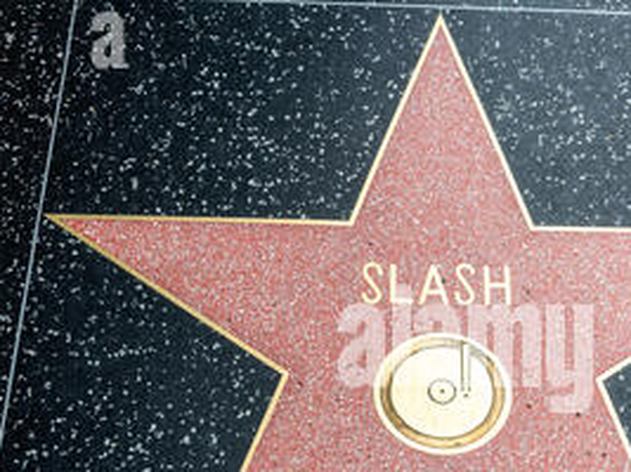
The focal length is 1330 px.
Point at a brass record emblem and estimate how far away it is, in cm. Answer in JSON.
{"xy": [443, 392], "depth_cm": 150.8}
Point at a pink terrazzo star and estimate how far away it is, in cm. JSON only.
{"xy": [343, 433], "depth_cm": 148.5}
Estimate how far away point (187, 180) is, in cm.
159.3
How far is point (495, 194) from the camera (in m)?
1.60
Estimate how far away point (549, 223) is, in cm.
159.0
